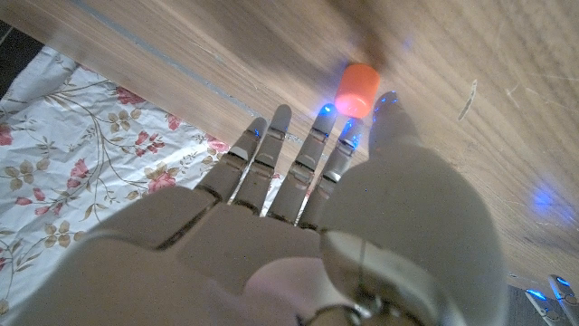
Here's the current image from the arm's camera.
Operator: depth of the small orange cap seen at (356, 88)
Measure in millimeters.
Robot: 126 millimeters
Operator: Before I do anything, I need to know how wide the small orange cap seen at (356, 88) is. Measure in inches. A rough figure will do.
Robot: 1 inch
